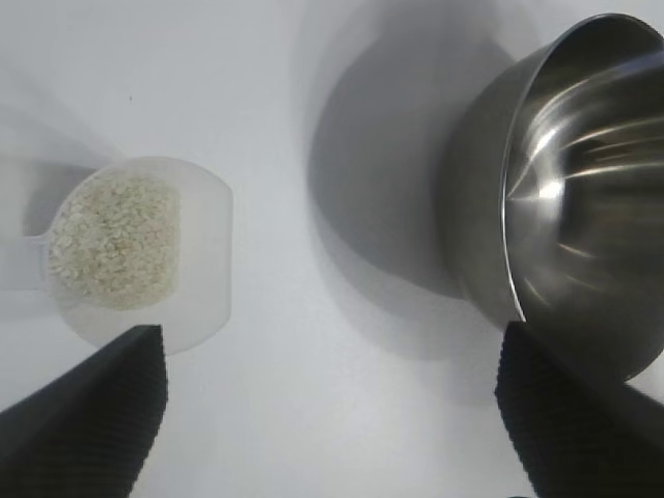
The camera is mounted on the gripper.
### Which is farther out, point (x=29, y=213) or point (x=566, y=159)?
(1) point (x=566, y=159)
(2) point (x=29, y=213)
(1) point (x=566, y=159)

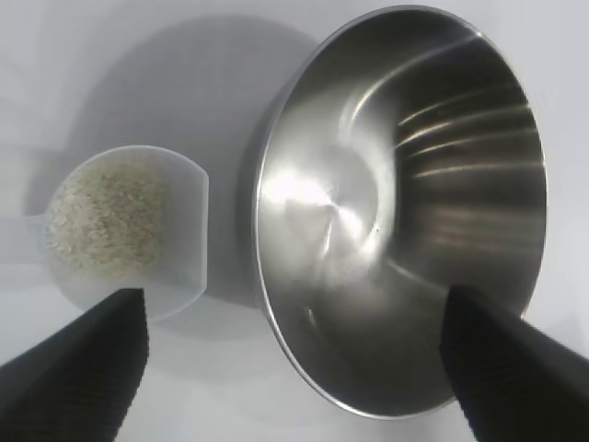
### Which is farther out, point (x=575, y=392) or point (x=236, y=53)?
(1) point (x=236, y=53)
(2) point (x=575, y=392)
(1) point (x=236, y=53)

